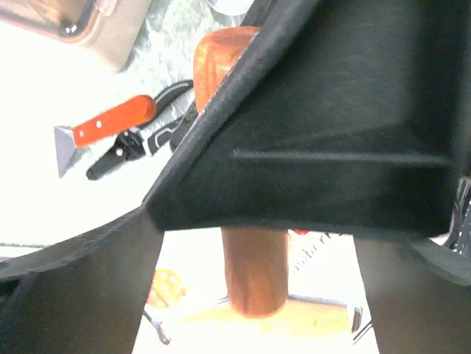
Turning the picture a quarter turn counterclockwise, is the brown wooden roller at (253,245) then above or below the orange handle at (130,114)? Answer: Above.
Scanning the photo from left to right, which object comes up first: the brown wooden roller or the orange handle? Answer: The orange handle.
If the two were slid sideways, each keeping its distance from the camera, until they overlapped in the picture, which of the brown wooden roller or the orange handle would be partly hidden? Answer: The orange handle.
